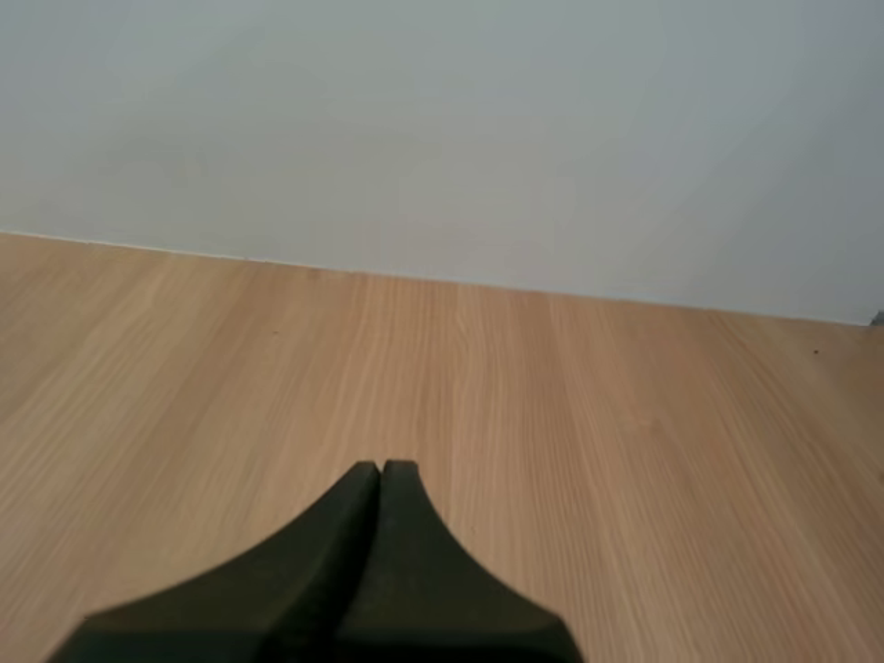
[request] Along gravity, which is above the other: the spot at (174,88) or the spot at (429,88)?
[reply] The spot at (429,88)
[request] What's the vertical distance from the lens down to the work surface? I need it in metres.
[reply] 0.257 meters
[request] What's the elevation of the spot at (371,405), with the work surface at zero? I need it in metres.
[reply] 0.000 meters
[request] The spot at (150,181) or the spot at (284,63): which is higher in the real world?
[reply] The spot at (284,63)
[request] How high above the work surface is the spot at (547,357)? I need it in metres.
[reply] 0.000 meters
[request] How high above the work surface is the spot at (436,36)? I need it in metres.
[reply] 0.201 meters
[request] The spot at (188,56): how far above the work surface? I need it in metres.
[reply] 0.168 meters
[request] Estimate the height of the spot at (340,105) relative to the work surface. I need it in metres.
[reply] 0.146 meters
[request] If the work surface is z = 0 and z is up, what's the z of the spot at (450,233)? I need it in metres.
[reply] 0.049 meters
